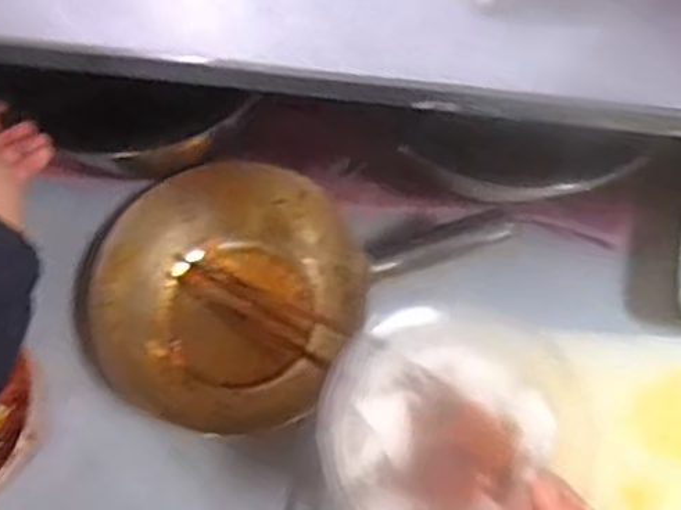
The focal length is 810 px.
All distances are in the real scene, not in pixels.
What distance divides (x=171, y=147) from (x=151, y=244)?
0.307ft

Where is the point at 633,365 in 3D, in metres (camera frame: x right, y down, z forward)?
(0.239, 0.090, 0.673)

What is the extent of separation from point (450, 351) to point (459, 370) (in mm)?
14

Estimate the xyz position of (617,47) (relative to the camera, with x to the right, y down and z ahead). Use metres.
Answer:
(0.143, -0.107, 0.425)

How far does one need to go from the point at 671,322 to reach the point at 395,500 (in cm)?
34.9

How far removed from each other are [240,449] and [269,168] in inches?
9.36

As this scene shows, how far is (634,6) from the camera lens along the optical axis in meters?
0.419

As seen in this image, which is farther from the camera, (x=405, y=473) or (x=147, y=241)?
(x=147, y=241)

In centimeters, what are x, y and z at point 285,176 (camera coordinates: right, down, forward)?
(-4.7, -6.7, 68.7)

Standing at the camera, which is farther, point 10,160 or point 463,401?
point 10,160

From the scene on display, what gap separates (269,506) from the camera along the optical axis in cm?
65.1

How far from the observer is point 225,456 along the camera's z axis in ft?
2.184

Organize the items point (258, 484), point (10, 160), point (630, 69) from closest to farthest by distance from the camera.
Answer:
point (630, 69) → point (10, 160) → point (258, 484)

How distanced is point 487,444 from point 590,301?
301 mm

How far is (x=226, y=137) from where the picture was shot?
2.212ft

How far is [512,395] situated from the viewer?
0.452 meters

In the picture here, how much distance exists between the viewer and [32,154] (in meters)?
0.562

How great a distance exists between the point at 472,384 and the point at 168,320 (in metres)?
0.314

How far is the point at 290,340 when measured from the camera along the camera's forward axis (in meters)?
0.671

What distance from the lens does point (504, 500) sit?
43.0 centimetres

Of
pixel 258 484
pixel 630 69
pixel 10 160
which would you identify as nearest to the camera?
pixel 630 69

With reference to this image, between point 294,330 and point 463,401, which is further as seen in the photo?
point 294,330

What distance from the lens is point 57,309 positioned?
0.690 meters
